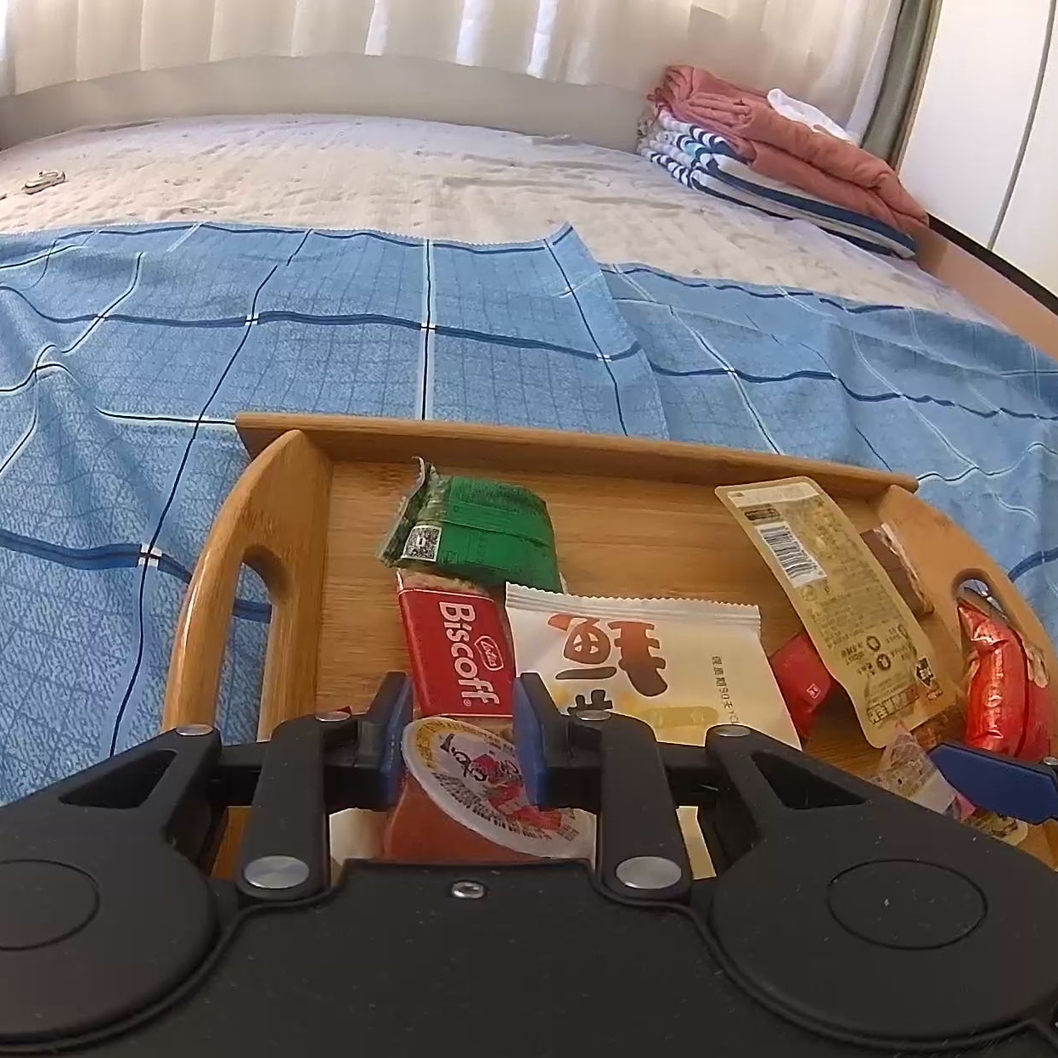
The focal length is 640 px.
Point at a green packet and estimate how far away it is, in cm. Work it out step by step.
Pixel: (481, 531)
Edges: (398, 510), (554, 542)
Size in the image = sqrt((554 - 398)**2 + (542 - 510)**2) = 159 px
True size ~ 5.6 cm
Distance from the camera = focal length * true size / size in the image = 640 * 5.6 / 159 = 22.5 cm
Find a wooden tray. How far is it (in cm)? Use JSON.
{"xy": [638, 519], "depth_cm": 26.6}
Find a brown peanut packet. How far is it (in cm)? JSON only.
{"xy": [859, 622], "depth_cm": 21.0}
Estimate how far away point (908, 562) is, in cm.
26.7
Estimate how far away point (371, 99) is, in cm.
111.0
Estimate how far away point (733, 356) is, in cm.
41.7
